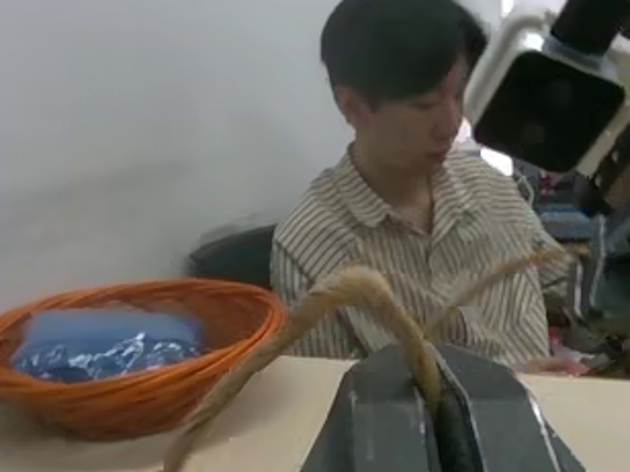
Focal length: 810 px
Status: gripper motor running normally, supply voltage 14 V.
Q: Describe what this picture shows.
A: A dark gripper with a piece of rope at its jaws is in front of a table with an orange basket, while a person in a striped shirt sits behind it looking down.
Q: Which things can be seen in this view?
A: There is a person in a striped shirt, a basket holding a blue packet, a piece of rope, a dark gripper, a chair and a table.
Q: Pick the farther one: the surface at [412, 86] or the surface at [117, 395].
A: That's the surface at [412, 86].
Q: quick q: the surface at [291, 252] under 170 centimetres from the cam? (Y/N)
A: Y
Q: Checking: how far is the striped shirt at [340, 254] from my camera right now? I need it in centimeters.
A: I'd estimate 99.2 centimetres.
Q: Say which is nearer to the lens: the blue packet at [101, 344] or the surface at [436, 391].
A: The surface at [436, 391] is in front.
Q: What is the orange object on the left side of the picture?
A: A woven basket
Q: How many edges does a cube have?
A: 12 edges
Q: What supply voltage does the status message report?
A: 14 V
